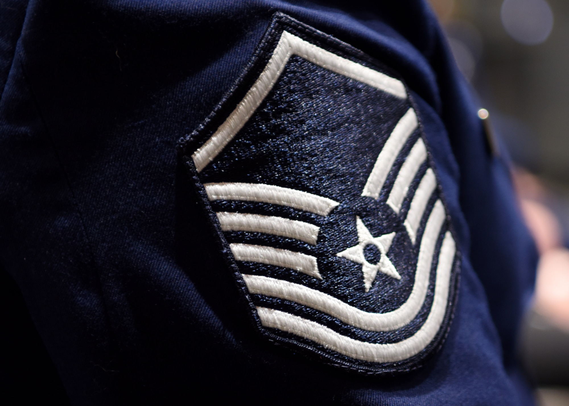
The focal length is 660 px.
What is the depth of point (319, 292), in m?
0.201
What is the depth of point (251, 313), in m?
0.201
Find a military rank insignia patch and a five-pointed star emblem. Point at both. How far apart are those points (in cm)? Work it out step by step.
Military rank insignia patch: at (329, 204), depth ≈ 20.3 cm
Five-pointed star emblem: at (361, 259), depth ≈ 20.4 cm
Gap in the image plane ≈ 2.0 cm
Depth gap = 20.4 - 20.3 = 0.1 cm
Total distance = √(gap in the image plane² + depth gap²) = √(2.0² + 0.1²) = 2.0 cm
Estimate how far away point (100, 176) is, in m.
0.204
